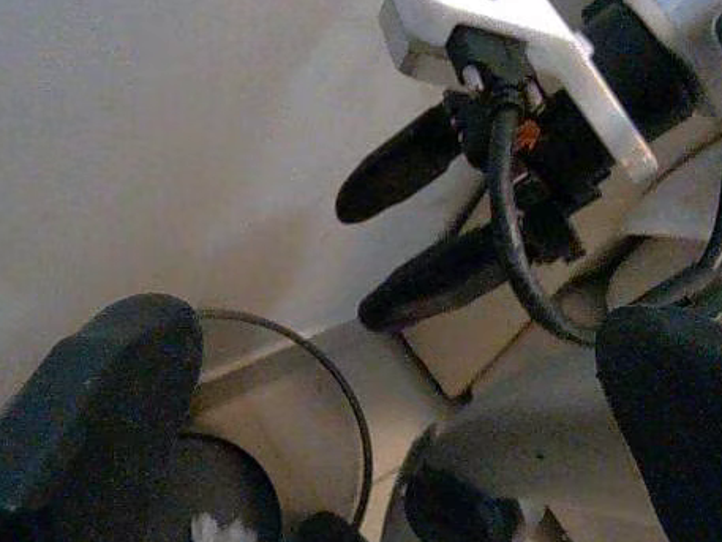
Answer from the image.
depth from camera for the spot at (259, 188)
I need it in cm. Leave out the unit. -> 50.7
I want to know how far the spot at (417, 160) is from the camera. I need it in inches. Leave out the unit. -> 10.3
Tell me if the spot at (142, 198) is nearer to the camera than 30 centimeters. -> No
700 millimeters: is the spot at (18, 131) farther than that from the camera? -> No
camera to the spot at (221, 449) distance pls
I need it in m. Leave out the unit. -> 0.769
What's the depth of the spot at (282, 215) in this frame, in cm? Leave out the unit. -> 55.9
